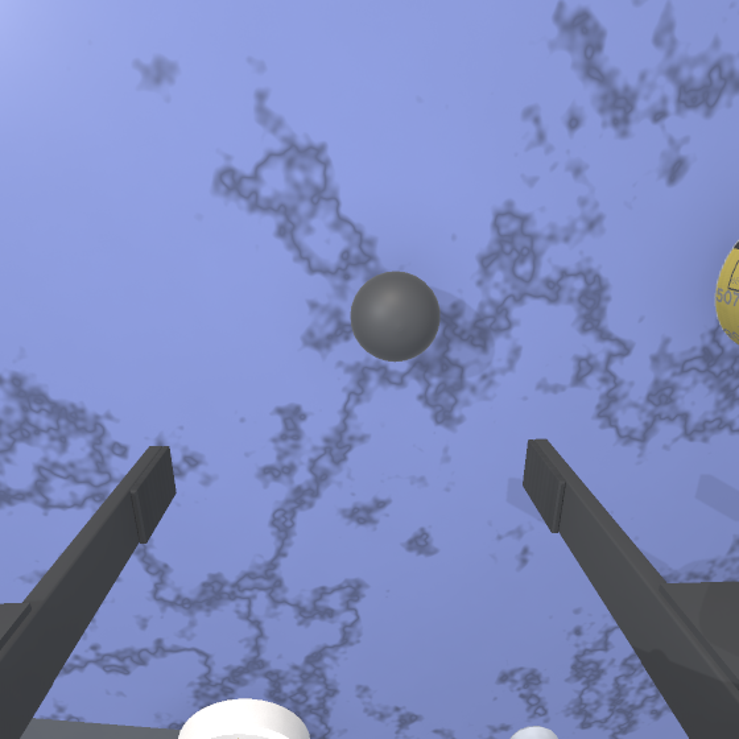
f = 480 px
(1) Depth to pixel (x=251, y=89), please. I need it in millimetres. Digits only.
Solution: 198
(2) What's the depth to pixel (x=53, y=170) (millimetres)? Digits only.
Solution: 204
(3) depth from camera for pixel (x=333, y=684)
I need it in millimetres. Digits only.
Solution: 319
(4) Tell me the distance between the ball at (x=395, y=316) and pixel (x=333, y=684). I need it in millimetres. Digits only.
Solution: 264
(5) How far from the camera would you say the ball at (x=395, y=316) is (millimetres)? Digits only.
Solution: 194
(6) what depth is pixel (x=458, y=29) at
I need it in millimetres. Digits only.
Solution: 195
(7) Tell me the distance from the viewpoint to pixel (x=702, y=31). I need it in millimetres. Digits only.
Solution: 200
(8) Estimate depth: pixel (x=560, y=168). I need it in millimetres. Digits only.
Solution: 216
